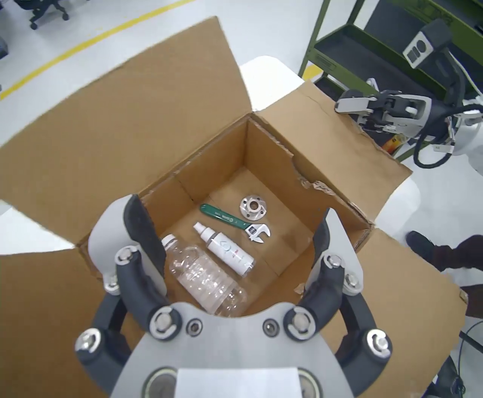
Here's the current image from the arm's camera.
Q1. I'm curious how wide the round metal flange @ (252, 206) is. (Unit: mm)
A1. I'd estimate 57 millimeters.

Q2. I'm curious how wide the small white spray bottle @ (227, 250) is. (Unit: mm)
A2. I'd estimate 40 millimeters.

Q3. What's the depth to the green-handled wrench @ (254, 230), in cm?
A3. 37.2 centimeters or so.

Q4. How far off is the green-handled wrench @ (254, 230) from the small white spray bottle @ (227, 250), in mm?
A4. roughly 73 millimeters

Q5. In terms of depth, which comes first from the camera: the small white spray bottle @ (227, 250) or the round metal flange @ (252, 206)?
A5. The small white spray bottle sits closer.

